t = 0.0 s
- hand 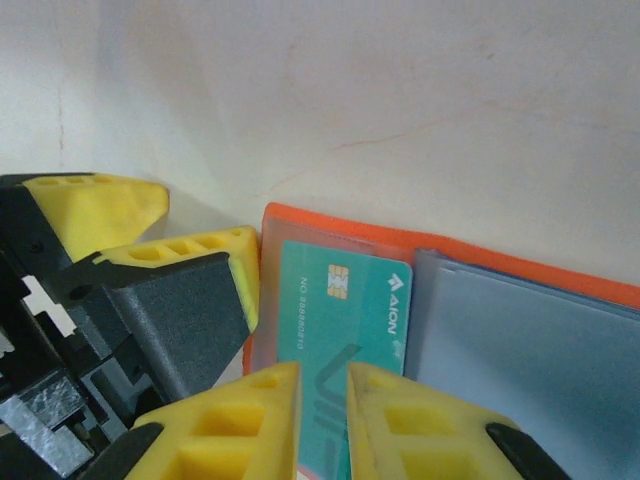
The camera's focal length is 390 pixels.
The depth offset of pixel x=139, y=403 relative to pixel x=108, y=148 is -129 mm.
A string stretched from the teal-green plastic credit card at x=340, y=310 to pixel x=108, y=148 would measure 199 mm.
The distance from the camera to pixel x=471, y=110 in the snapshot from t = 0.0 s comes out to 111 mm.
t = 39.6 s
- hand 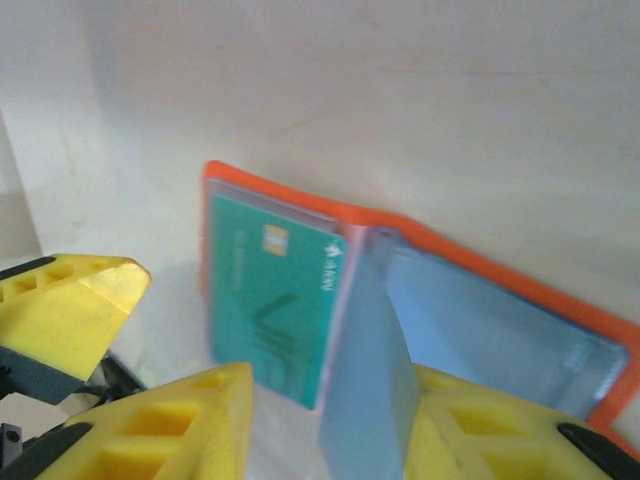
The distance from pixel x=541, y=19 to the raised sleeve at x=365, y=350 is 108 mm.
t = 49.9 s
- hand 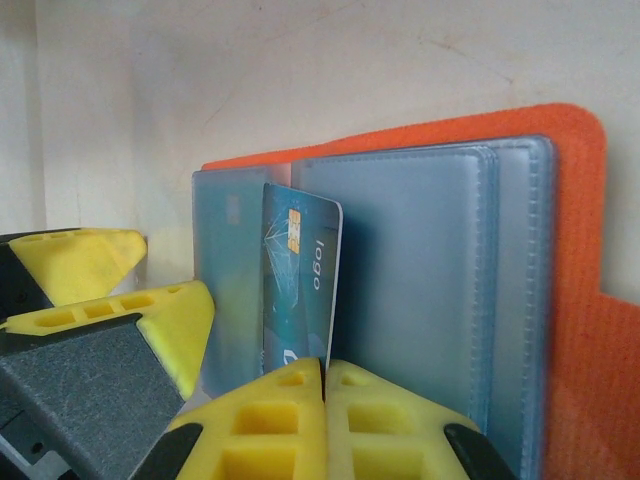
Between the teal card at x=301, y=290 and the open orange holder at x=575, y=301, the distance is 61 mm.
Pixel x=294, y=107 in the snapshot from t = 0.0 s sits 151 mm from the camera.
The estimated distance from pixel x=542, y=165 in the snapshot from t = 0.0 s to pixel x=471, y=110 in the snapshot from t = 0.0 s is 25 mm.
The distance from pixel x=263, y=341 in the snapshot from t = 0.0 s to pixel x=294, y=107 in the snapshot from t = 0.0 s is 98 mm.
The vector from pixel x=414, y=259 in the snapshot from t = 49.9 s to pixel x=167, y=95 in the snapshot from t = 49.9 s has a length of 170 mm.
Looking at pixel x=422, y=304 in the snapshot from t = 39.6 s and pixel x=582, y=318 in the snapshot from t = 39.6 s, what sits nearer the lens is pixel x=582, y=318 in the snapshot from t = 39.6 s.
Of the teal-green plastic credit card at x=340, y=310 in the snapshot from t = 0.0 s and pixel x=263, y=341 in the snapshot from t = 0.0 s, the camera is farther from pixel x=263, y=341 in the snapshot from t = 0.0 s.
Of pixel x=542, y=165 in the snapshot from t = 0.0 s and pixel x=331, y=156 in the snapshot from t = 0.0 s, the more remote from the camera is pixel x=331, y=156 in the snapshot from t = 0.0 s.
